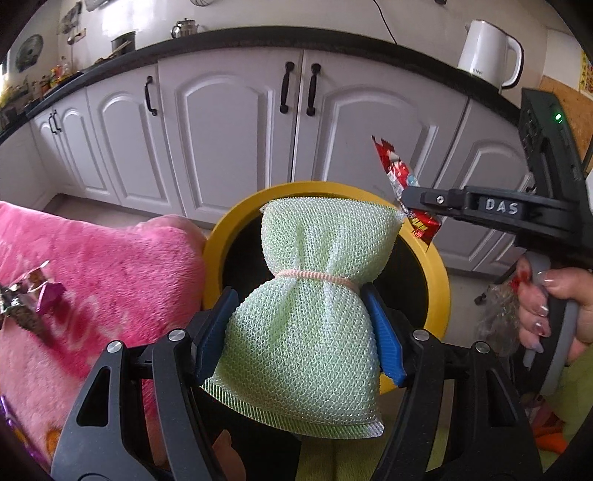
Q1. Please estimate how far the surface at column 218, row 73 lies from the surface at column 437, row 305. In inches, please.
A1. 24.1 in

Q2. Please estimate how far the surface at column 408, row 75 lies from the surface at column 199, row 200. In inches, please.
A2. 28.5 in

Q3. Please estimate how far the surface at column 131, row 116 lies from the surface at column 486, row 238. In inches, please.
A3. 50.6 in

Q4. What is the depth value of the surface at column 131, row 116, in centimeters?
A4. 51.0 cm

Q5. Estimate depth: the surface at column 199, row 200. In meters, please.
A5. 0.735 m

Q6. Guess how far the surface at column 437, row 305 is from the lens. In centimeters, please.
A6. 20.4 cm

